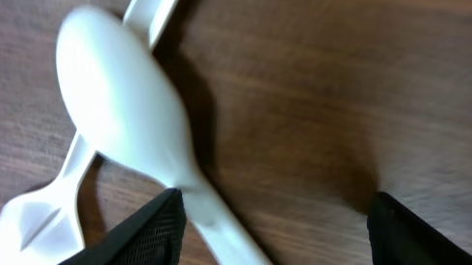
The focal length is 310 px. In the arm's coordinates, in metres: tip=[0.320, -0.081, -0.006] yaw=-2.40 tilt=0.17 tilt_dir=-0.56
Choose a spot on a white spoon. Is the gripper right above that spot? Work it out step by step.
White spoon: at (127, 112)
Where the gripper would land: (275, 194)
Gap right in the image ≈ -0.040 m
Gap up in the image ≈ 0.031 m
Image right, in the arm's axes = (cos(yaw), sin(yaw)) = (cos(-2.40), sin(-2.40)) = (-0.737, -0.675)
Image up, in the arm's axes = (-sin(yaw), cos(yaw)) = (0.675, -0.737)
Move = gap right * image right + gap up * image up = -0.040 * (-0.737, -0.675) + 0.031 * (0.675, -0.737) = (0.050, 0.004) m
New position = tip + move = (0.320, -0.081) + (0.050, 0.004) = (0.370, -0.077) m
Distance to move = sqrt(0.050^2 + 0.004^2) = 0.050 m
Lined up (within 0.02 m)? 0.050 >= 0.02, so no
